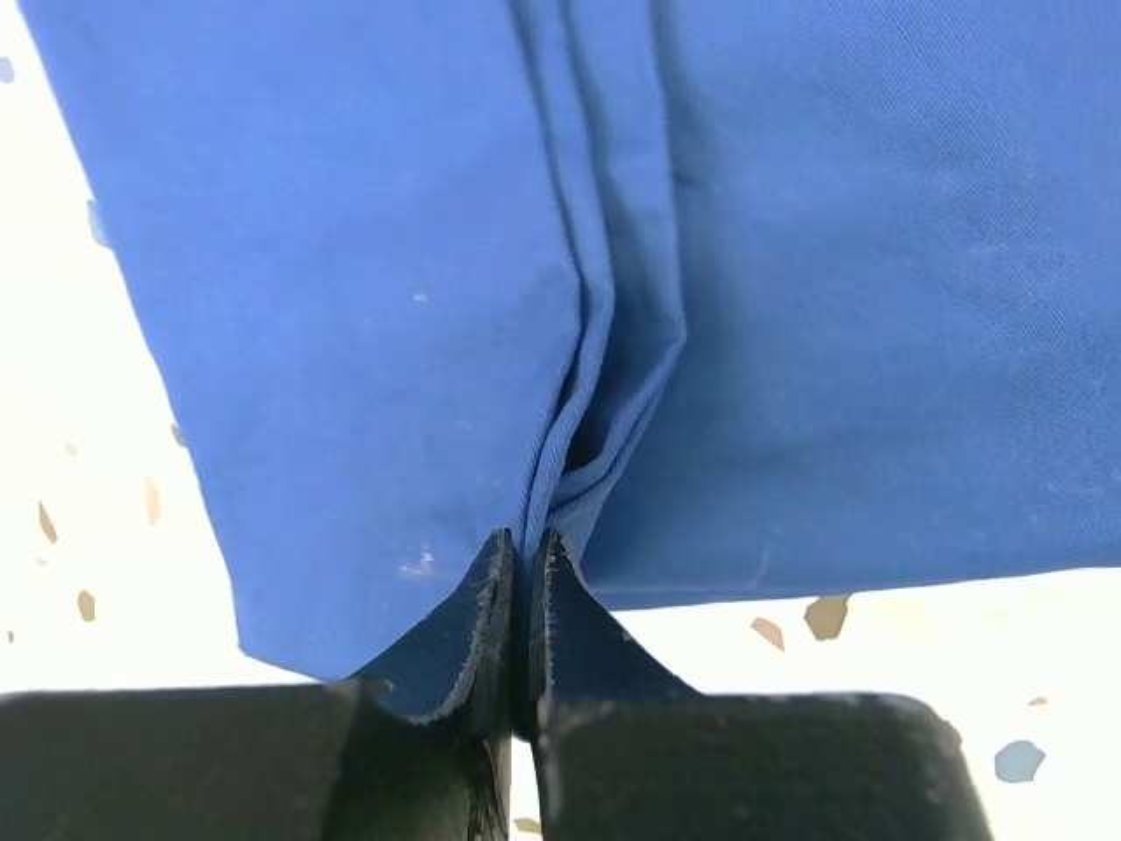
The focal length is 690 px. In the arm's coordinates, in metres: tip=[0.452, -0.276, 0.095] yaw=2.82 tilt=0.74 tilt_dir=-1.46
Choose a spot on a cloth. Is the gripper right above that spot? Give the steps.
Cloth: pixel (423, 237)
Where the gripper would land: (567, 511)
Gap right in the image ~ -0.049 m
Gap up in the image ~ 0.067 m
Image right, in the arm's axes = (cos(yaw), sin(yaw)) = (cos(2.82), sin(2.82)) = (-0.949, 0.316)
Image up, in the arm's axes = (-sin(yaw), cos(yaw)) = (-0.316, -0.949)
Move = gap right * image right + gap up * image up = -0.049 * (-0.949, 0.316) + 0.067 * (-0.316, -0.949) = (0.025, -0.079) m
New position = tip + move = (0.452, -0.276) + (0.025, -0.079) = (0.477, -0.355) m
Distance to move = sqrt(0.025**2 + (-0.079)**2) = 0.083 m
Lined up (within 0.02 m)? 0.083 >= 0.02, so no
